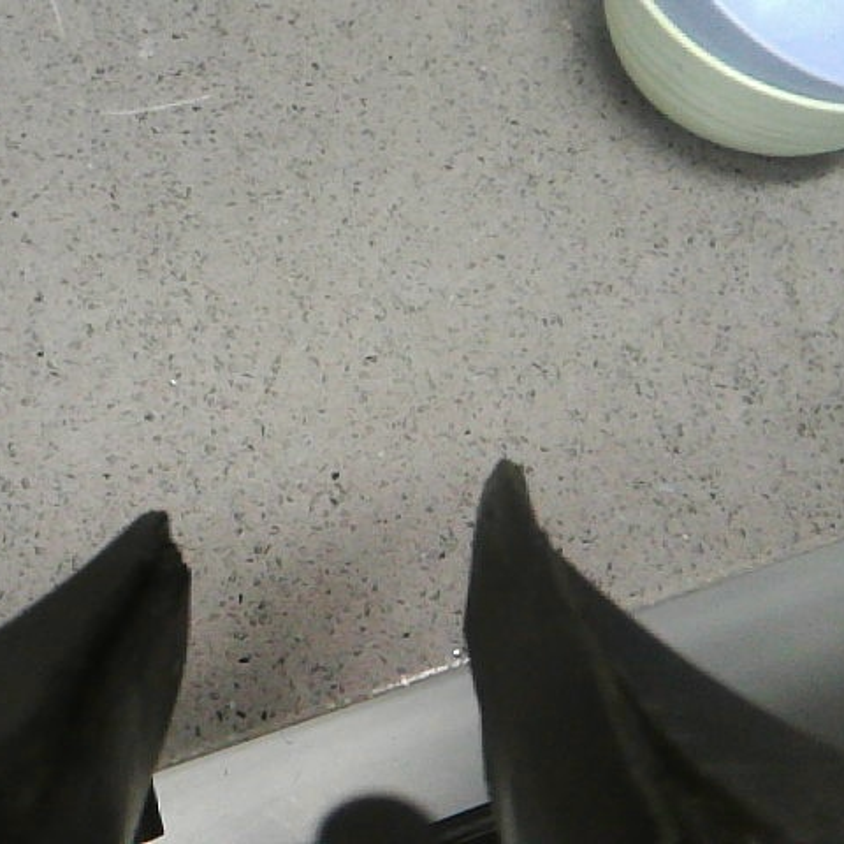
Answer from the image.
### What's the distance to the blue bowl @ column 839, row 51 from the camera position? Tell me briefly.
It's roughly 33.3 cm from the lens.

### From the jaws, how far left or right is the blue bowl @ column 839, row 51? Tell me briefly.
Best guess: 19.2 cm to the right.

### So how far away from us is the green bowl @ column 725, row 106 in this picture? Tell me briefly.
Its depth is about 28.2 cm.

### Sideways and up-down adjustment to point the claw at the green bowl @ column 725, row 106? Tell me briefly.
Adjust 12.6 cm to the right and 5.8 cm up.

